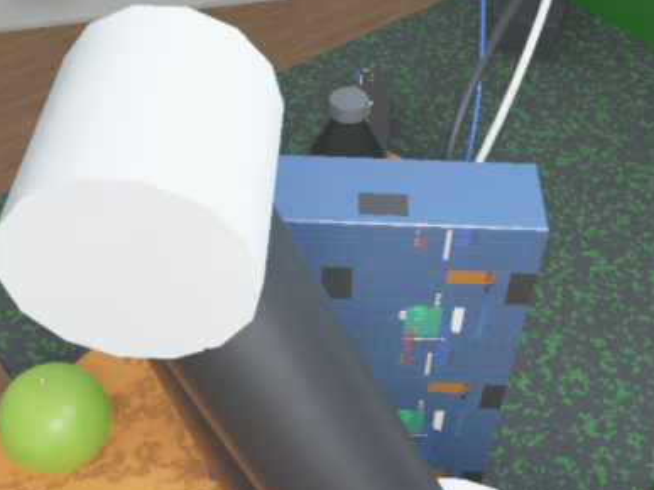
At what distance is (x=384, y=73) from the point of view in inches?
39.42

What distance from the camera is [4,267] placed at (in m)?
0.309

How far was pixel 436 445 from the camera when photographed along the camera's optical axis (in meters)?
0.656

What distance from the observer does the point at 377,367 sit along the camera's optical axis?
1.944ft

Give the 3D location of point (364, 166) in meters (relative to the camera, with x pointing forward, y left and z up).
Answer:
(0.533, -0.021, 0.045)

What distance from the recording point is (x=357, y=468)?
36.6cm

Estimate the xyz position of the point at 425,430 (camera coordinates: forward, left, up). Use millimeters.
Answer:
(642, -68, -128)

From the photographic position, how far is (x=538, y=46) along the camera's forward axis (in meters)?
1.085

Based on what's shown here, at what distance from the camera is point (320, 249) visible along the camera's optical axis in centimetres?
51.6

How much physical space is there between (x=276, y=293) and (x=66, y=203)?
8.5 cm

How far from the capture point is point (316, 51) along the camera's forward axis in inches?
97.68

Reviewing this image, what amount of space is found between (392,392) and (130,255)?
0.340 m

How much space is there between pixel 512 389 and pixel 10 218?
1.800 feet

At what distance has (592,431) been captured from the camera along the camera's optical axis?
2.416 feet

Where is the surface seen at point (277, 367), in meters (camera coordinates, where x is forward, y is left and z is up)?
(0.342, 0.018, -0.045)
